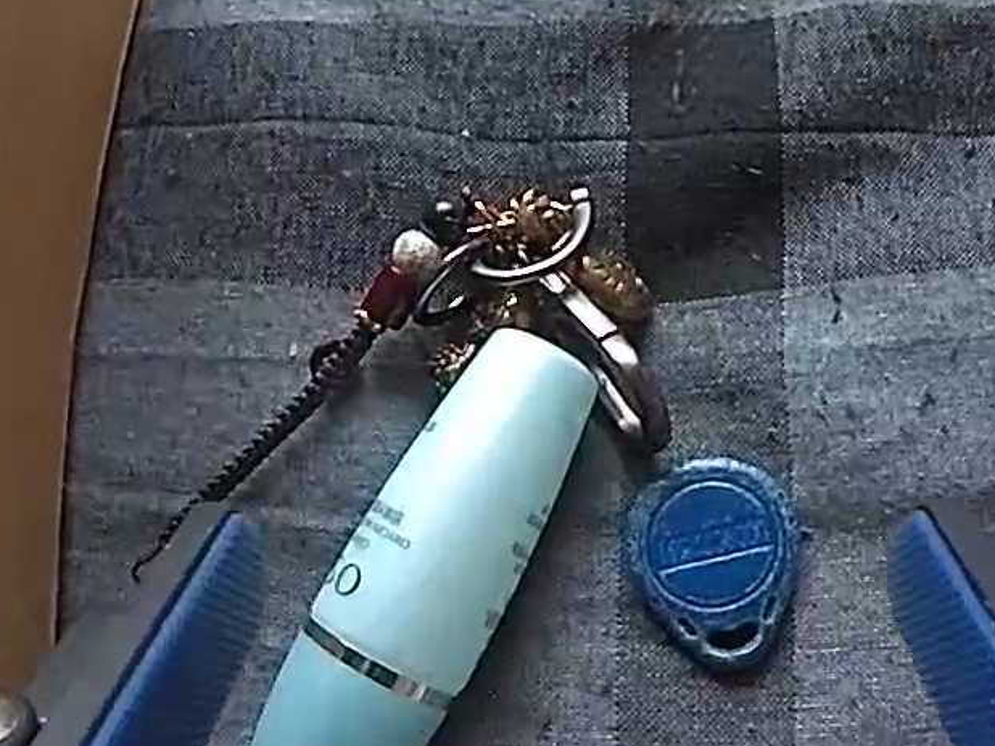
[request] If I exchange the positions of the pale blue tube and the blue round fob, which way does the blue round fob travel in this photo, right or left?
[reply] left
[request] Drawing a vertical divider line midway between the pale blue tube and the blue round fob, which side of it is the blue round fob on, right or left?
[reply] right
